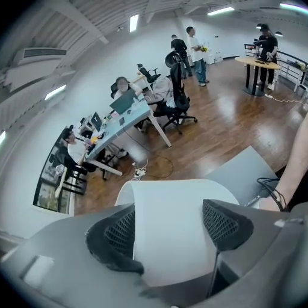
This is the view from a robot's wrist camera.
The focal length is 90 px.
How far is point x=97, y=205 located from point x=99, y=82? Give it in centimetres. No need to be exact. approx 403 centimetres
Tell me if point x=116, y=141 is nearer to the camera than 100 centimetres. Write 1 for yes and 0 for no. 0
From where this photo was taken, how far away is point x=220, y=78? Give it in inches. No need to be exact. Close to 71 inches.
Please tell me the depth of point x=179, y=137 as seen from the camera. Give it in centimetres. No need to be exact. Point x=179, y=137 sits about 153 centimetres away.
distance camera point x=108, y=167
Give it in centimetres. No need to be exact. Roughly 153 centimetres from the viewpoint.
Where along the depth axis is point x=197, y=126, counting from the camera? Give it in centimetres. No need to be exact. 146 centimetres.
